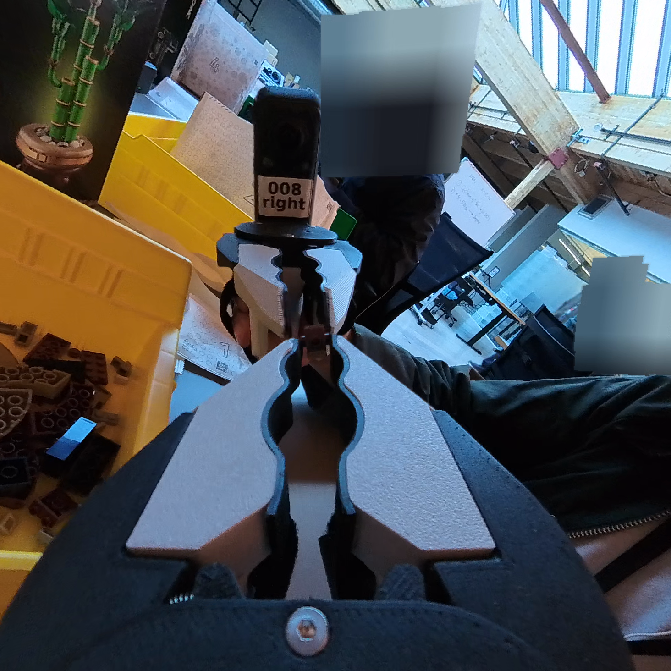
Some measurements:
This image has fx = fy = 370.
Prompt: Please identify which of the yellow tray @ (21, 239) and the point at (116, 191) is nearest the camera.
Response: the yellow tray @ (21, 239)

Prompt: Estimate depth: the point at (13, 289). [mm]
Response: 239 mm

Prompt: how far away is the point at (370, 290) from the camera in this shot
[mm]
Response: 1149 mm

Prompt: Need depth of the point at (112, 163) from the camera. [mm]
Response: 414 mm

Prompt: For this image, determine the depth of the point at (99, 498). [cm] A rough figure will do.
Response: 7 cm

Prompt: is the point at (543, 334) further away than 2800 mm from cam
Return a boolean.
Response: false

